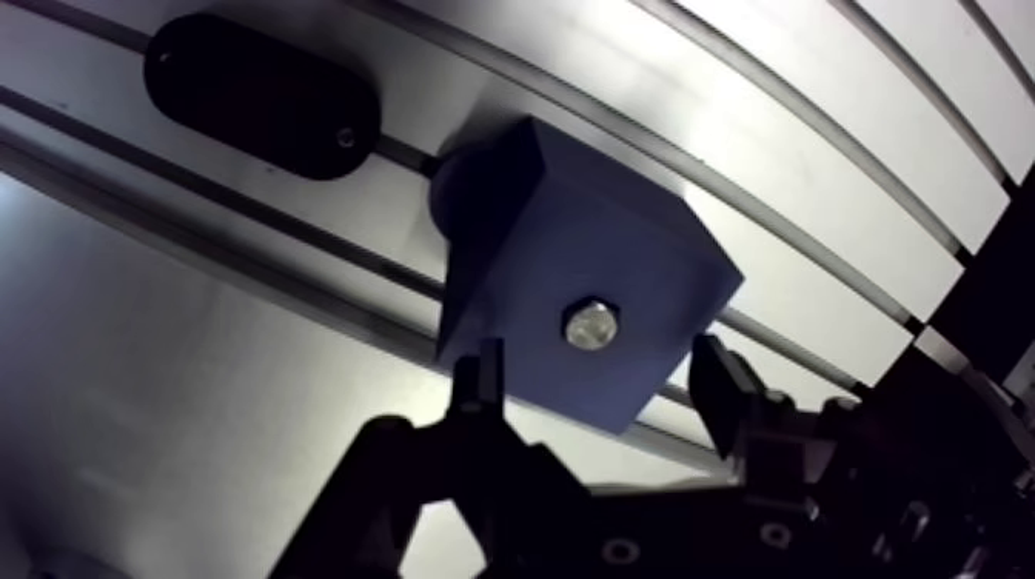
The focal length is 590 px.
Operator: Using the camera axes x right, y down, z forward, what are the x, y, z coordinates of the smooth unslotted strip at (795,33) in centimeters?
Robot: (12.3, -10.7, 20.2)
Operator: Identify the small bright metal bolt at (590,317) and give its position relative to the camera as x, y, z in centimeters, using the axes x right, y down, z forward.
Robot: (2.9, 0.7, 18.1)
